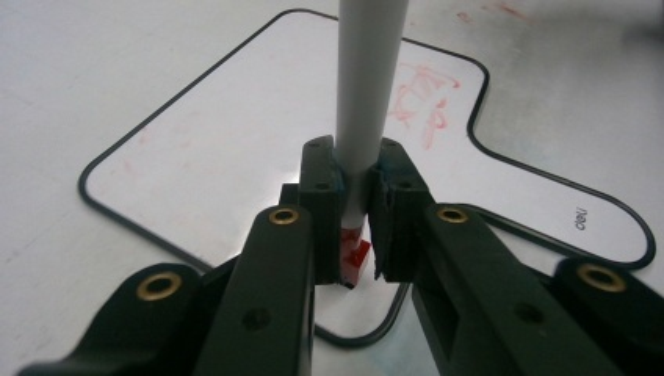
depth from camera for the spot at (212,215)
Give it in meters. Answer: Approx. 0.153 meters.
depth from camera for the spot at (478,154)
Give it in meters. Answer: Approx. 0.181 meters.
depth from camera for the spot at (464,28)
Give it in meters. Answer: Approx. 0.266 meters.
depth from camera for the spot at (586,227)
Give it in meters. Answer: Approx. 0.156 meters.
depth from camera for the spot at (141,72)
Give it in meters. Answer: Approx. 0.217 meters.
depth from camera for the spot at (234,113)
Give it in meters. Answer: Approx. 0.193 meters.
